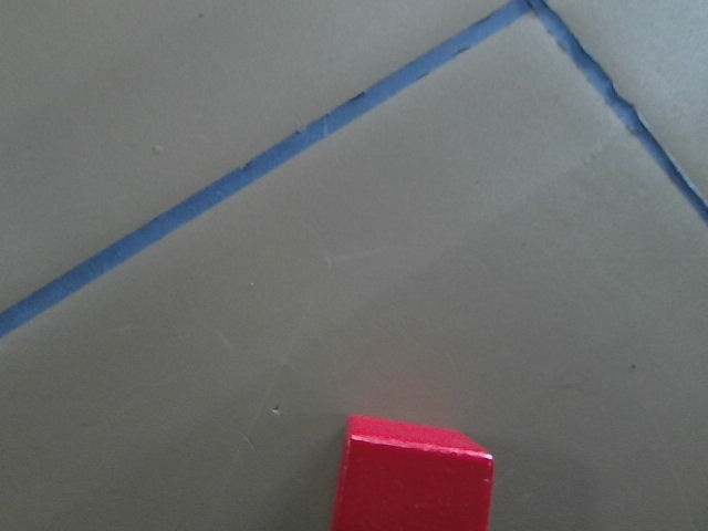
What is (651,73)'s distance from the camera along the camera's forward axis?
9.85 inches

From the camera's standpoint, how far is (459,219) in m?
0.23

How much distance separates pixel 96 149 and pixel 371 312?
14.7 cm

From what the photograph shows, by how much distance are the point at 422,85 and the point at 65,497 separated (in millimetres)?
240

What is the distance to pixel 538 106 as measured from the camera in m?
0.25

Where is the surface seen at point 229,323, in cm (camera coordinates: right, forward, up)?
(-5.5, 22.5, -2.4)

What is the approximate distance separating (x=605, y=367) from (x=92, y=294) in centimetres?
22.7

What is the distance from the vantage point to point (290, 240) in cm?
23.2

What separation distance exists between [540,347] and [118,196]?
201 mm

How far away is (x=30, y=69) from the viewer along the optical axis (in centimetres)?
24.4

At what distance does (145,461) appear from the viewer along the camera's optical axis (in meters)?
0.21

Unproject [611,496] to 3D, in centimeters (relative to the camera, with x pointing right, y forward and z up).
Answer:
(10.8, 21.6, -9.6)

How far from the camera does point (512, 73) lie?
24.8cm

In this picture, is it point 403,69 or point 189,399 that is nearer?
point 189,399

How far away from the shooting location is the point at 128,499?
0.696 ft

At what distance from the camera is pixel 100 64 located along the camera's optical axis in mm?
245

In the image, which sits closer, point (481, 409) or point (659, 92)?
point (481, 409)

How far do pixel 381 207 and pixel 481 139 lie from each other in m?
0.06

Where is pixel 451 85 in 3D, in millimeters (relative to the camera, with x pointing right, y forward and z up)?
(47, 247, 88)
